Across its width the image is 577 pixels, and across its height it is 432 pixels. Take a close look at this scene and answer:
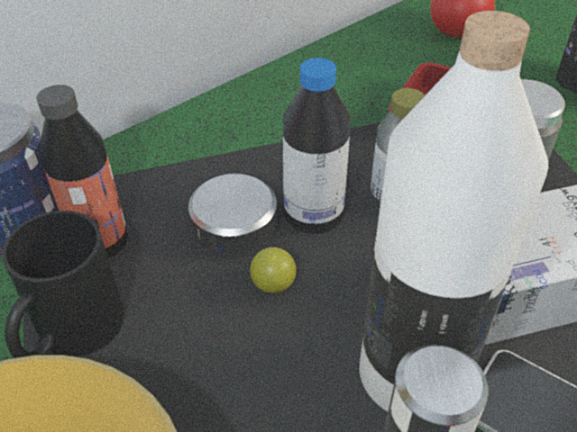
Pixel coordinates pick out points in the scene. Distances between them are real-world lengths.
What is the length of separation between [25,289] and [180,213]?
0.681 ft

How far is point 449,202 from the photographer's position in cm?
34.6

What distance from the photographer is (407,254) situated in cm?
39.0

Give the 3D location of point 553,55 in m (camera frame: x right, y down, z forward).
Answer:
(0.350, -0.213, 0.874)

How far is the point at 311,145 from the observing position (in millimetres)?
568

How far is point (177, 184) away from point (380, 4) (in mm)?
619

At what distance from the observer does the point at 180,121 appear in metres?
0.779

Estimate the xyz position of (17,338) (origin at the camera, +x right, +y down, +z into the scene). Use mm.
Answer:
(-200, 91, 481)

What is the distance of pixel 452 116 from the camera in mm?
336

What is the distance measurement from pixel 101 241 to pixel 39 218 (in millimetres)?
60

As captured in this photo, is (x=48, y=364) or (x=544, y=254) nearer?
(x=48, y=364)

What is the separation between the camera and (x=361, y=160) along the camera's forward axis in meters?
0.725

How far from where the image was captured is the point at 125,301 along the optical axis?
590 millimetres

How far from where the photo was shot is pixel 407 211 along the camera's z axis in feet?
1.212

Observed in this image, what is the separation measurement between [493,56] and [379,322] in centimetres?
21.0

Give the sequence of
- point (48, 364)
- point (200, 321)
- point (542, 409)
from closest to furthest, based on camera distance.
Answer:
point (48, 364)
point (542, 409)
point (200, 321)

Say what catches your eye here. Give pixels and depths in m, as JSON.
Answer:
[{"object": "bottle", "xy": [79, 166], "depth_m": 0.543}, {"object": "mug", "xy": [68, 300], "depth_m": 0.498}, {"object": "can", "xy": [233, 214], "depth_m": 0.618}]
